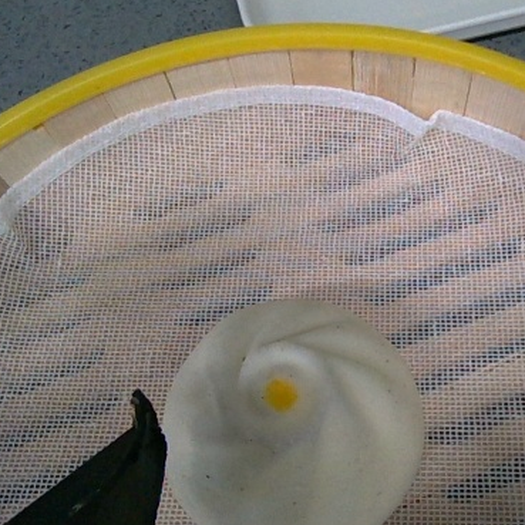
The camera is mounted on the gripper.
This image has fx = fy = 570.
Prompt: Planning a pinch grasp: is the cream-white bun at (293, 423) narrower than the 2.5 cm finger gap? Write 1 for yes and 0 for no.
Response: 0

Prompt: What's the distance to the cream-white bun at (293, 423) from the camera position?
Response: 10.6 cm

